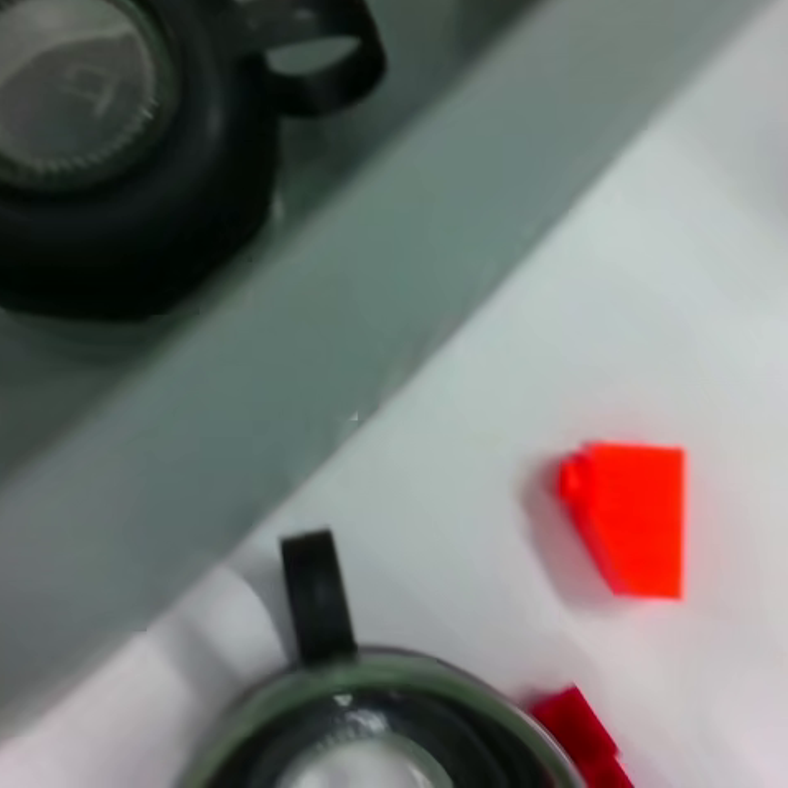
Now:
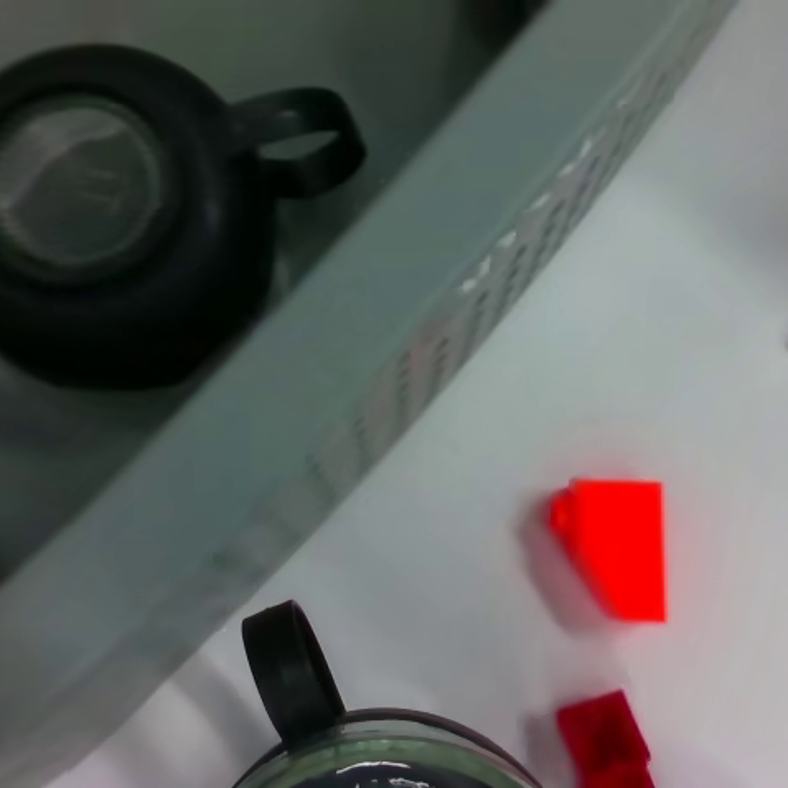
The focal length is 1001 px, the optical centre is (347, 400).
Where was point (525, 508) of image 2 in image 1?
[532, 472]
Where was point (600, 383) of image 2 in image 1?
[618, 342]
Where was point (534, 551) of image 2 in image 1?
[540, 520]
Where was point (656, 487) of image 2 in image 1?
[679, 454]
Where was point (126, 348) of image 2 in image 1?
[108, 270]
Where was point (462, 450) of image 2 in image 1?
[467, 408]
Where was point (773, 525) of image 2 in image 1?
out of view
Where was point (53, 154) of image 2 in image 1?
[34, 41]
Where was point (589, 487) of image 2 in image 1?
[604, 450]
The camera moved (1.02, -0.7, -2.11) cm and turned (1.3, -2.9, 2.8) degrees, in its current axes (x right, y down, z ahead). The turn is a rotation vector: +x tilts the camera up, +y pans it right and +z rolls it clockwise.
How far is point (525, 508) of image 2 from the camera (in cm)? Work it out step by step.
Same point in image 1: (532, 472)
Lens distortion: small
With the camera's turn undone = (532, 472) rotated by (-1.3, 2.9, -2.8) degrees = (589, 485)
Shift in x = 589 - 525 = 64 px
Pixels from centre = 589 - 347 = 242 px
Depth = (focal length * move right - pixels from centre * move ahead) / shift = (1001 * 1.02 - 242 * (-2.11)) / 64 = (1021.02 - (-510.62)) / 64 = 1531.64 / 64 = 23.9 cm
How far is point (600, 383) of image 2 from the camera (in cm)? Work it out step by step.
Same point in image 1: (618, 342)
Lens distortion: small
With the camera's turn undone = (618, 342) rotated by (-1.3, 2.9, -2.8) degrees = (670, 349)
Shift in x = 670 - 600 = 70 px
Pixels from centre = 670 - 347 = 323 px
Depth = (focal length * move right - pixels from centre * move ahead) / shift = (1001 * 1.02 - 323 * (-2.11)) / 70 = (1021.02 - (-681.53)) / 70 = 1702.55 / 70 = 24.3 cm
